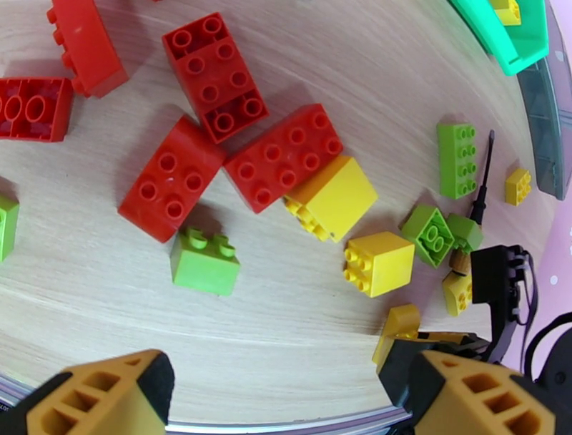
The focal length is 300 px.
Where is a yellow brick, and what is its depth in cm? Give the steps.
Position in the image: (328, 204)
Opposite edges: (314, 175), (352, 226)
Size in the image = √((352 - 314)² + (226 - 175)²) = 64 px
Real size ≈ 3.5 cm
Distance from the camera = focal length × real size / size in the image = 300 × 3.5 / 64 = 16.4 cm
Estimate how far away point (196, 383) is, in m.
0.196
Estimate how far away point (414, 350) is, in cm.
19.6
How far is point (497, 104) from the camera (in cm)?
25.5
